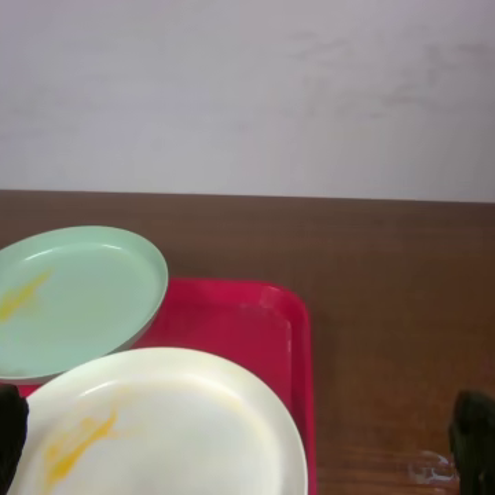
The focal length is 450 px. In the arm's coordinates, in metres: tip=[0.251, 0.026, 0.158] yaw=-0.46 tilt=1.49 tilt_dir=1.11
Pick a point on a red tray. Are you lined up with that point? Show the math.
Red tray: pixel (241, 321)
Going straight down, the gripper lands: below the image
Gap right in the image ≈ -0.002 m
Gap up in the image ≈ 0.243 m
Image right, in the arm's axes = (cos(yaw), sin(yaw)) = (cos(-0.46), sin(-0.46)) = (0.896, -0.444)
Image up, in the arm's axes = (-sin(yaw), cos(yaw)) = (0.444, 0.896)
Move = gap right × image right + gap up × image up = -0.002 × (0.896, -0.444) + 0.243 × (0.444, 0.896) = (0.106, 0.219) m
Goal = tip + move = (0.251, 0.026) + (0.106, 0.219) = (0.357, 0.245) m
Distance to move = √(0.106² + 0.219²) = 0.243 m
Lined up (within 0.02 m)? 0.243 ≥ 0.02, so no
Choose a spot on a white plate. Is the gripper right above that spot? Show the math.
White plate: pixel (158, 421)
Going straight down, the gripper lands: below the image
Gap right in the image ≈ -0.056 m
Gap up in the image ≈ 0.134 m
Image right, in the arm's axes = (cos(yaw), sin(yaw)) = (cos(-0.46), sin(-0.46)) = (0.896, -0.444)
Image up, in the arm's axes = (-sin(yaw), cos(yaw)) = (0.444, 0.896)
Move = gap right × image right + gap up × image up = -0.056 × (0.896, -0.444) + 0.134 × (0.444, 0.896) = (0.009, 0.145) m
Goal = tip + move = (0.251, 0.026) + (0.009, 0.145) = (0.260, 0.171) m
Distance to move = √(0.009² + 0.145²) = 0.145 m
Lined up (within 0.02 m)? 0.145 ≥ 0.02, so no
